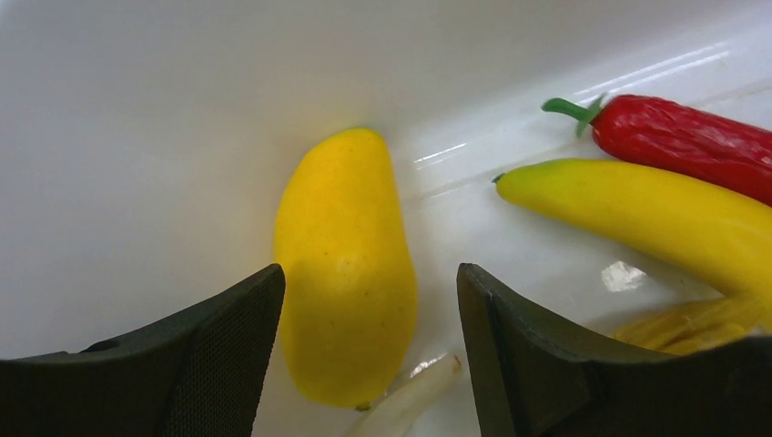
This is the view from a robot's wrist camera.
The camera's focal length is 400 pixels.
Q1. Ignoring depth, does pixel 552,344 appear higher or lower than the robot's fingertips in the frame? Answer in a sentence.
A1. Pixel 552,344 is lower in the frame.

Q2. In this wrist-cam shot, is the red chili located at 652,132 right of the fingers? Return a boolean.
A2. true

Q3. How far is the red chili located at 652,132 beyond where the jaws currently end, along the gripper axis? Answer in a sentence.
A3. Looking down the gripper's axis, the fingertips are behind the red chili located at 652,132 by 3.9 cm.

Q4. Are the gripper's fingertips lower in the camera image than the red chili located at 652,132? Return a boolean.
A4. True.

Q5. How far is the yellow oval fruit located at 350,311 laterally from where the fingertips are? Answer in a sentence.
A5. The lateral shift required before the jaws line up with the yellow oval fruit located at 350,311 is 0.8 cm left.

